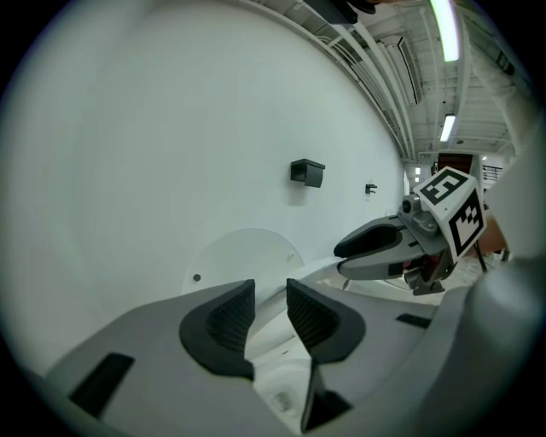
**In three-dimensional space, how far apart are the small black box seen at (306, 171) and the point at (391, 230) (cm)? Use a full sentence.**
As the crow flies, the small black box seen at (306, 171) to the point at (391, 230) is 51.7 cm.

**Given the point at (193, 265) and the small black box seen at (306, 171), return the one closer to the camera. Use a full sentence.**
The nearer to the camera, of the point at (193, 265) and the small black box seen at (306, 171), is the point at (193, 265).

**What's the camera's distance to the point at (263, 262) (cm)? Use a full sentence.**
Relative to the camera, the point at (263, 262) sits at a depth of 32.1 cm.

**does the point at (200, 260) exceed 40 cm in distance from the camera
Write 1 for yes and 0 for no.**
0

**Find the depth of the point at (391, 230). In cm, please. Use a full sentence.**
The camera sees the point at (391, 230) at a depth of 14.6 cm.

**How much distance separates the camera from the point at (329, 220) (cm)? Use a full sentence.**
The point at (329, 220) sits 91.8 cm from the camera.

